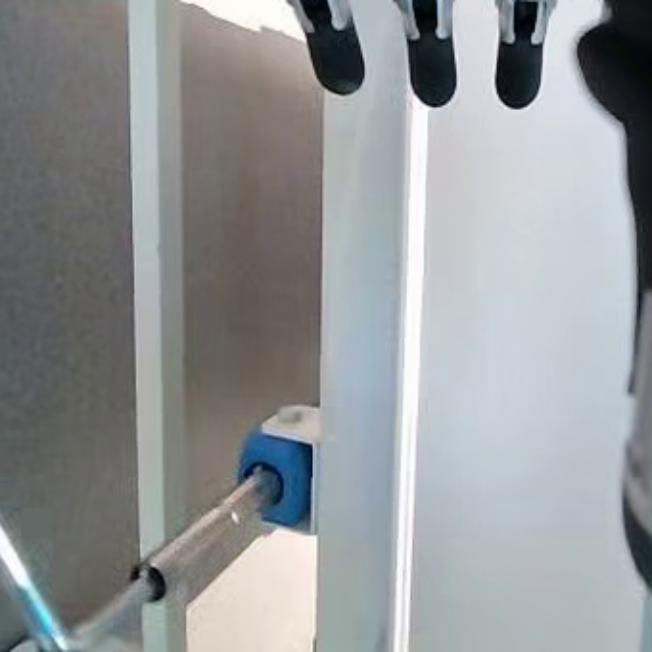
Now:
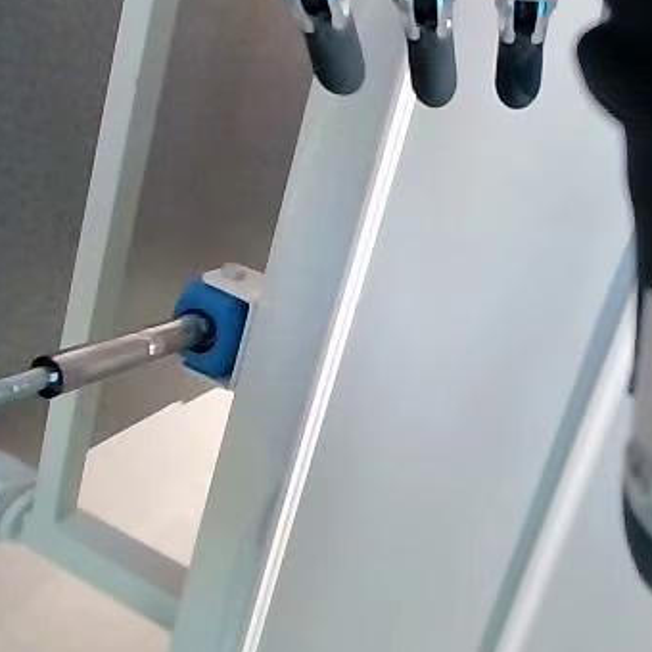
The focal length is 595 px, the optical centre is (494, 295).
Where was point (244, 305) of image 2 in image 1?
[307, 447]
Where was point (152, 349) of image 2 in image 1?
[234, 518]
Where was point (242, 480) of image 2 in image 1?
[345, 622]
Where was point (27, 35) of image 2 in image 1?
[50, 230]
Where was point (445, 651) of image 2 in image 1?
out of view
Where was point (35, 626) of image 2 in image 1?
out of view
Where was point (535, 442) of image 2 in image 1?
hidden
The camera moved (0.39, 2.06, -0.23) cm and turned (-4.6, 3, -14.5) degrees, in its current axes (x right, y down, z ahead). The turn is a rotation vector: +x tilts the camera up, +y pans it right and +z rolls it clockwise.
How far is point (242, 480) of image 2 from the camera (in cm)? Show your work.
Same point in image 1: (345, 622)
Lens distortion: small
With the camera's turn undone = (345, 622) rotated by (4.6, -3, 14.5) degrees = (248, 518)
Parallax in y = 518 − 480 = 38 px
Pixels from centre = 518 − 295 = 223 px
Depth = (focal length × move down − pixels from centre × move ahead) / parallax = (595 × 2.06 − 223 × (-0.23)) / 38 = (1225.7 − (-51.29)) / 38 = 1276.99 / 38 = 33.6 cm
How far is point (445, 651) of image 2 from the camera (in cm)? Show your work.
Same point in image 1: out of view, so can't triangulate
Depth by eye ≈ 27.6 cm
